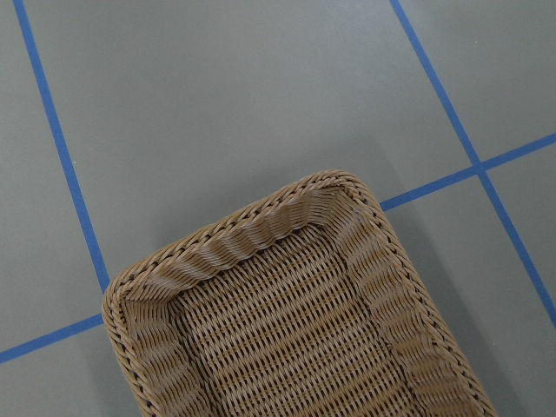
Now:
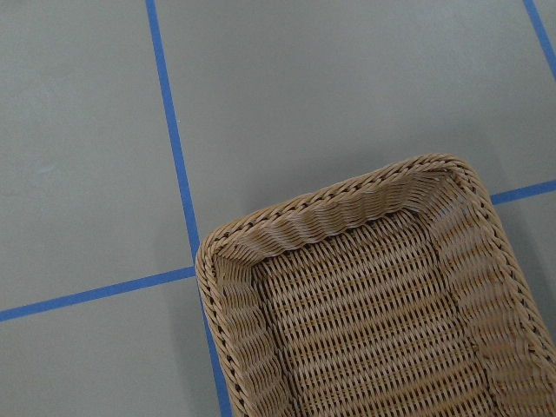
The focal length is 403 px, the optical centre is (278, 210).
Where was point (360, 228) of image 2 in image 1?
[270, 248]
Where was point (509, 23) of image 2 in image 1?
[386, 35]
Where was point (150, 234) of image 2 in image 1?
[57, 285]
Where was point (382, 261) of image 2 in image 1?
[295, 278]
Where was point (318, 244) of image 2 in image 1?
[231, 270]
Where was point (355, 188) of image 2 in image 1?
[255, 212]
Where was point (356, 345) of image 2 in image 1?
[279, 363]
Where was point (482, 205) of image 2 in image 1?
[374, 214]
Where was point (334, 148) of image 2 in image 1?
[238, 172]
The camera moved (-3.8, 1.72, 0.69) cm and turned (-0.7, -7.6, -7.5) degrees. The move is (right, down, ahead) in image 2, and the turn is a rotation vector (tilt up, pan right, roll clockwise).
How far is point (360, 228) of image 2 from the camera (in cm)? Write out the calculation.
Match in image 1: (270, 248)
Lens distortion: small
Corrected for the turn = (270, 248) rotated by (0.7, 7.6, 7.5) degrees = (319, 245)
Disparity in x = 319 - 360 = -41 px
Pixels from centre = 319 - 278 = 41 px
Depth = (focal length · move right - pixels from centre · move ahead) / disparity = (403 · (-3.8) - 41 · 0.69) / (-41) = (-1531.4 - 28.29) / (-41) = -1559.69 / (-41) = 38.0 cm
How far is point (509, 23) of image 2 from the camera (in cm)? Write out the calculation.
Match in image 1: (386, 35)
Lens distortion: small
Corrected for the turn = (386, 35) rotated by (0.7, 7.6, 7.5) degrees = (470, 40)
Disparity in x = 470 - 509 = -39 px
Pixels from centre = 470 - 278 = 192 px
Depth = (focal length · move right - pixels from centre · move ahead) / disparity = (403 · (-3.8) - 192 · 0.69) / (-39) = (-1531.4 - 132.48) / (-39) = -1663.88 / (-39) = 42.7 cm
